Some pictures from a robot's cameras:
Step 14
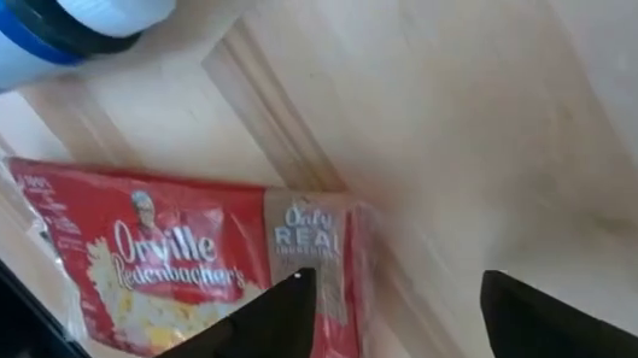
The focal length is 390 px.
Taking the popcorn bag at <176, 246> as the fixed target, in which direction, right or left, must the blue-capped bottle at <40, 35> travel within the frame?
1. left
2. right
2
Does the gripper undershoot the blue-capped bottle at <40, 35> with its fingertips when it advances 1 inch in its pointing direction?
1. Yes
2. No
2
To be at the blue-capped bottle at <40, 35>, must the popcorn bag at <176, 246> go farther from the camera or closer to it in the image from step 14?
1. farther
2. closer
2
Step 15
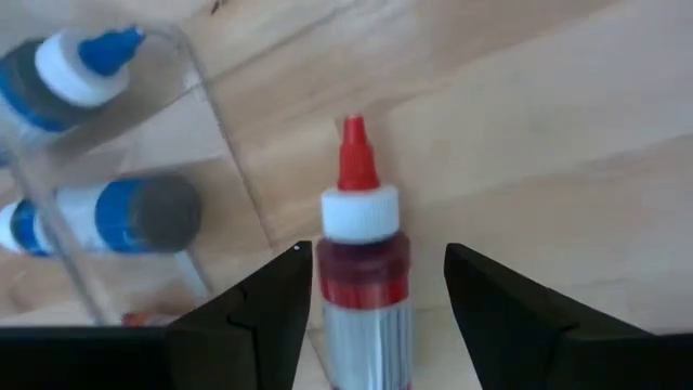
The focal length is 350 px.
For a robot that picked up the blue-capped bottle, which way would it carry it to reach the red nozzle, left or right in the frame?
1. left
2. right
2
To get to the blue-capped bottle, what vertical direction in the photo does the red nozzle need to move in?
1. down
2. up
2
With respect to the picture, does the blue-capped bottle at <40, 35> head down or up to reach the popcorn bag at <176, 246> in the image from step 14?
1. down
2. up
1
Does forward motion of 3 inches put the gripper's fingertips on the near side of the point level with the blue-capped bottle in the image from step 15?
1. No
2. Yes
1
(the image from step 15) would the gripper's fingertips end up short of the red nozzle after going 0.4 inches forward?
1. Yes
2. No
1
